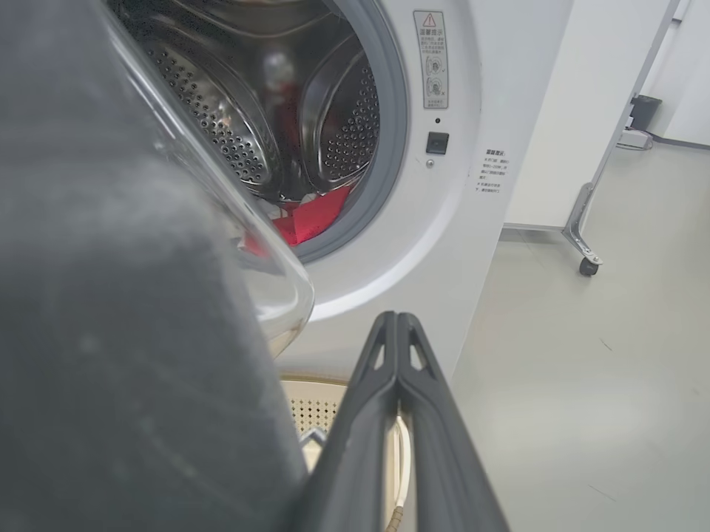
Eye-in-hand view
Operator: depth of pixel (470, 230)
A rough figure will do.
Robot: 42 cm.
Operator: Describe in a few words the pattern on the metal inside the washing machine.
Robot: Rows of small round holes
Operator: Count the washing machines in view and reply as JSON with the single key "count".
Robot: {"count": 1}
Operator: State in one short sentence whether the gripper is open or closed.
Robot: The gripper is closed.
